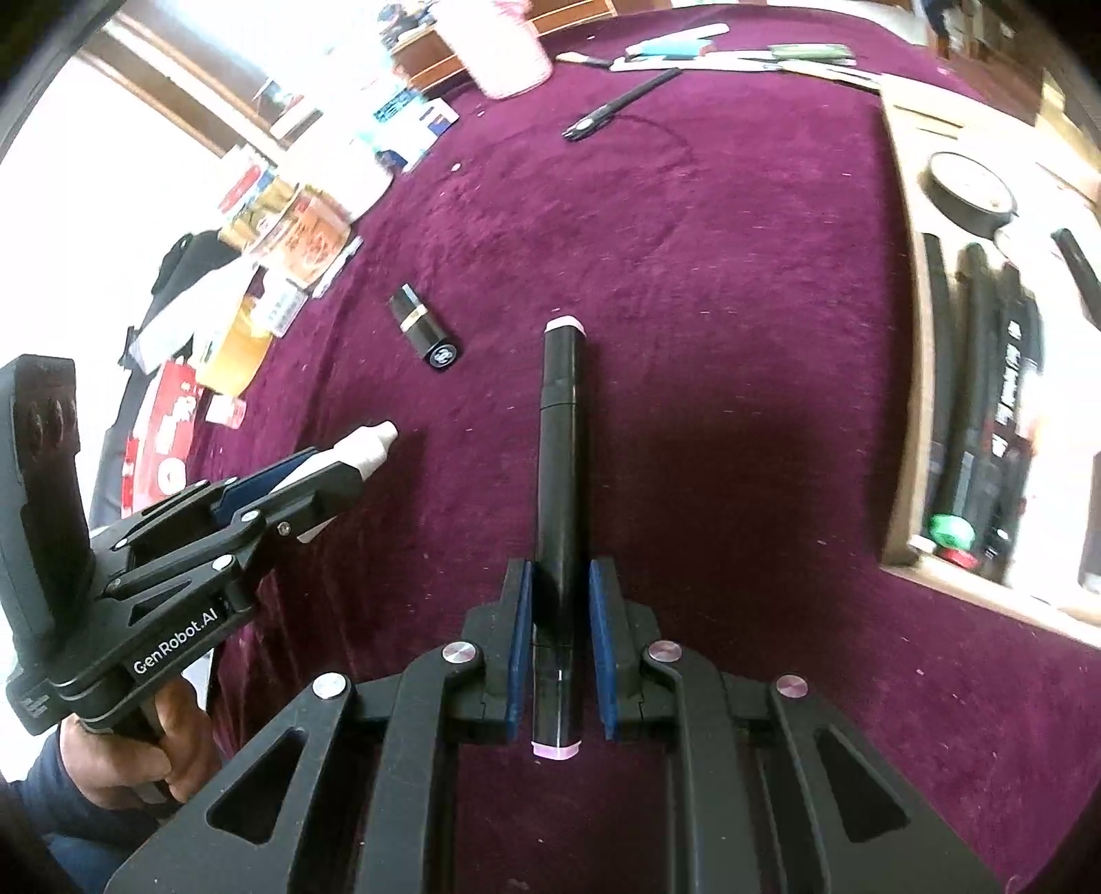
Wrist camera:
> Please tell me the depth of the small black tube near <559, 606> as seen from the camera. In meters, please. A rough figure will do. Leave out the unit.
0.11
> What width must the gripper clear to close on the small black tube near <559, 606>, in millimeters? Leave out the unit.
15
